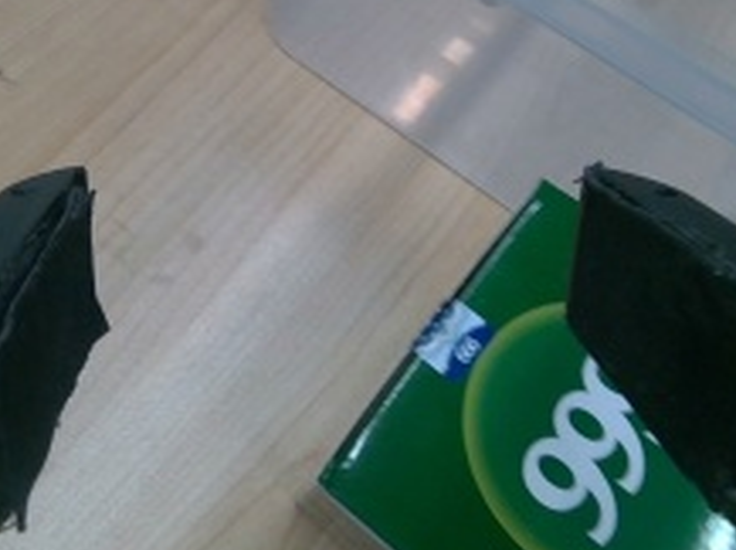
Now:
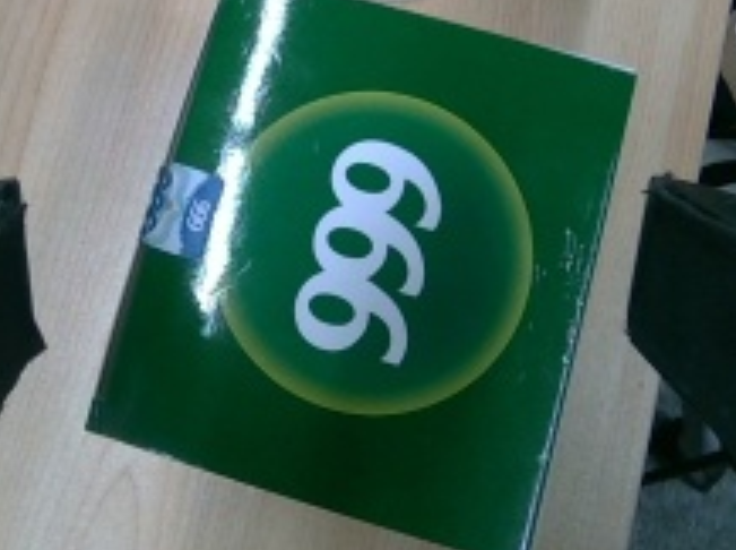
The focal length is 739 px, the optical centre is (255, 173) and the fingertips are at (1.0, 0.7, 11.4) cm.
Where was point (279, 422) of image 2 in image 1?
out of view
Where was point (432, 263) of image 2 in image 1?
[651, 472]
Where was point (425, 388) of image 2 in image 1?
out of view
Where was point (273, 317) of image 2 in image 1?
[504, 457]
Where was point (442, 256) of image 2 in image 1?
[660, 470]
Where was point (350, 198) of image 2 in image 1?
[594, 389]
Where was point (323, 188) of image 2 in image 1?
[574, 372]
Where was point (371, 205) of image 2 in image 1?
[610, 402]
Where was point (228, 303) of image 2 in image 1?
[470, 430]
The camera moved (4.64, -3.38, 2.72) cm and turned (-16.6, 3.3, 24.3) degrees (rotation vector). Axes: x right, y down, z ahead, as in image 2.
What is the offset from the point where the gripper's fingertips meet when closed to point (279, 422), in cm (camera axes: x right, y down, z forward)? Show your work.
Same point in image 1: out of view, so can't triangulate
Depth by eye ≈ 12.1 cm
Right of the camera = (x - centre x) * depth / focal length = (279 - 255) * 12.1 / 739 = 0.4 cm
Down from the camera = (y - centre y) * depth / focal length = (422 - 173) * 12.1 / 739 = 4.1 cm
From the fingertips = (right, down, depth) - fingertips = (0.4, 4.1, 12.1) - (1.0, 0.7, 11.4) = (-0.6, 3.4, 0.7) cm
Would the fingertips close on that exact spot? no
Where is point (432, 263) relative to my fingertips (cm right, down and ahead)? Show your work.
Same point in image 1: (651, 472)
Lens distortion: small
Without the rotation = (651, 472) rotated by (16.6, -3.3, -24.3) degrees = (623, 80)
Parallax in x = 623 - 432 = 191 px
Pixels from centre = 623 - 255 = 368 px
Depth = (focal length * move right - pixels from centre * move ahead) / parallax = (739 * 4.64 - 368 * 2.72) / 191 = (3428.96 - 1000.96) / 191 = 2428 / 191 = 12.7 cm
Right of the camera = (x - centre x) * depth / focal length = (432 - 255) * 12.7 / 739 = 3.0 cm
Down from the camera = (y - centre y) * depth / focal length = (263 - 173) * 12.7 / 739 = 1.5 cm
From the fingertips = (right, down, depth) - fingertips = (3.0, 1.5, 12.7) - (1.0, 0.7, 11.4) = (2.0, 0.8, 1.3) cm
Would the fingertips close on that exact spot? maybe
